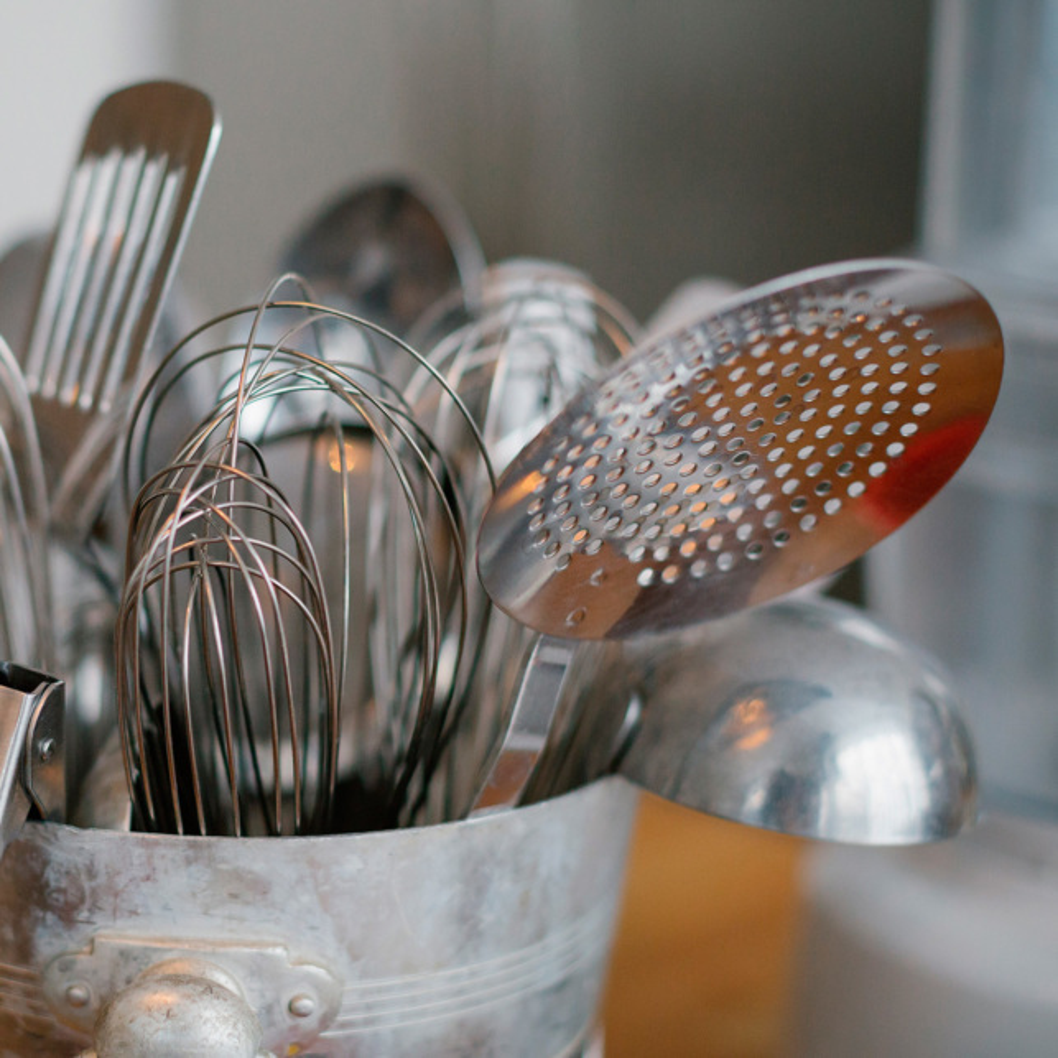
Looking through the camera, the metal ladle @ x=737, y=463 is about 40.0cm away.
